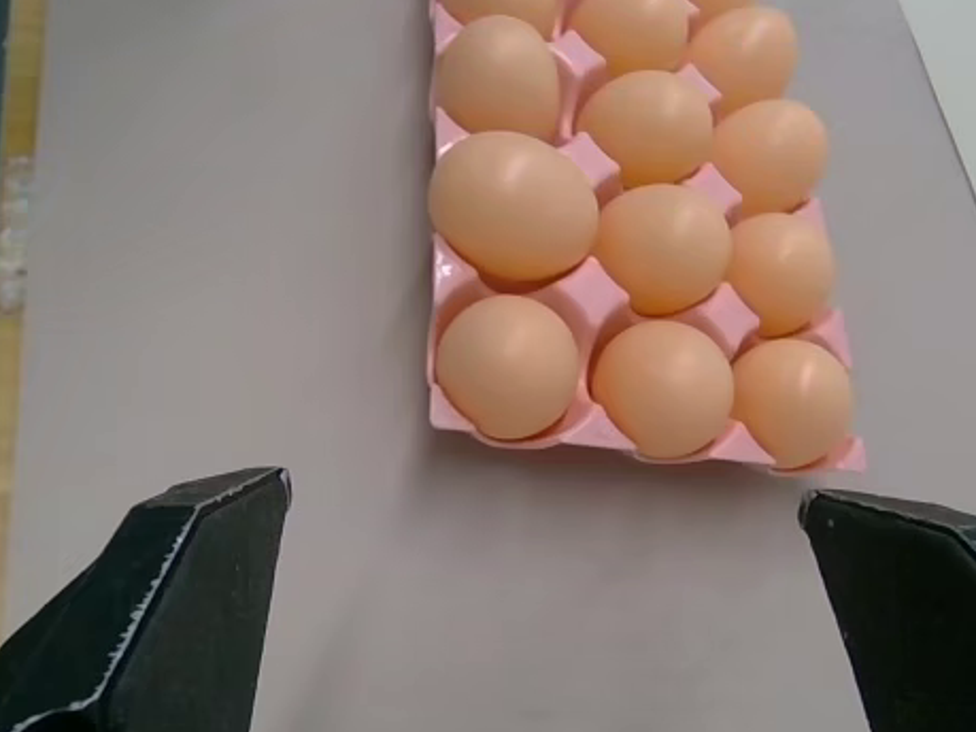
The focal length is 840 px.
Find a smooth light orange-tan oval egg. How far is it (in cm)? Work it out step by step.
Location: (794, 392)
Edges: (752, 349), (837, 447)
Size in the image = √((837 − 752)² + (447 − 349)²) = 130 px
Real size ≈ 3.8 cm
Depth = focal length × real size / size in the image = 840 × 3.8 / 130 = 24.6 cm
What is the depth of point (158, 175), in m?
0.253
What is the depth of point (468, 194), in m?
0.229
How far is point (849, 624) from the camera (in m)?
0.097
